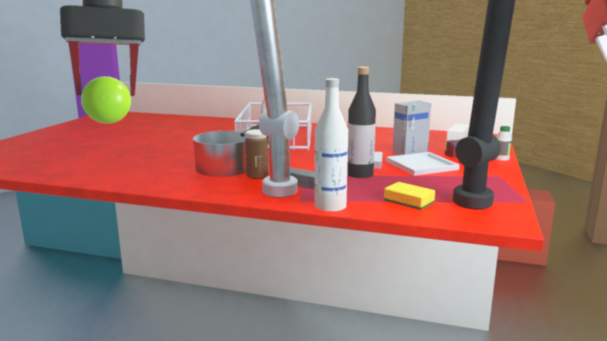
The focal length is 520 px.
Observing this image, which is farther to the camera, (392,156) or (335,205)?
(392,156)

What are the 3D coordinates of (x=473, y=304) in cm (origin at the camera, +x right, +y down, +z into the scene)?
(71.3, 56.2, 219.7)

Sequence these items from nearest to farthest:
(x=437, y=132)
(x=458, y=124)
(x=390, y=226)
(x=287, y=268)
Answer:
1. (x=390, y=226)
2. (x=458, y=124)
3. (x=437, y=132)
4. (x=287, y=268)

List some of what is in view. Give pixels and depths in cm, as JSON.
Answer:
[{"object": "sponge", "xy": [409, 195], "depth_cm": 123.4}, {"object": "bottle", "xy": [505, 143], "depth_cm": 161.3}, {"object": "box", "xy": [411, 127], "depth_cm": 164.0}, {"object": "pot", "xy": [221, 154], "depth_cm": 145.0}]

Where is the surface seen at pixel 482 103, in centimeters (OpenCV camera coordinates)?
(39.8, -15.0, 116.7)

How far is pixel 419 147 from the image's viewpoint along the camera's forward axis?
5.505 ft

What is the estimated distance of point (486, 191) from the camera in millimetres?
1246

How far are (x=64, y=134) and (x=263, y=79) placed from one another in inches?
43.23

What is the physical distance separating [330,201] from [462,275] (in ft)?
3.91

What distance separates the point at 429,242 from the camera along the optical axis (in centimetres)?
217.6

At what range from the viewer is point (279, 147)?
128.4 centimetres

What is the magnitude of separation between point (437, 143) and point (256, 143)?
2.393ft

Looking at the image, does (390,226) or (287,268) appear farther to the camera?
(287,268)

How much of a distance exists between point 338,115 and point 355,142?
270mm

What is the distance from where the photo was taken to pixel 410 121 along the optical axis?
1.63m

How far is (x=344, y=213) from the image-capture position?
1206 millimetres

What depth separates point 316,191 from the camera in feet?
4.03

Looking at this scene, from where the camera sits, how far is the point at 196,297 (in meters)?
2.47
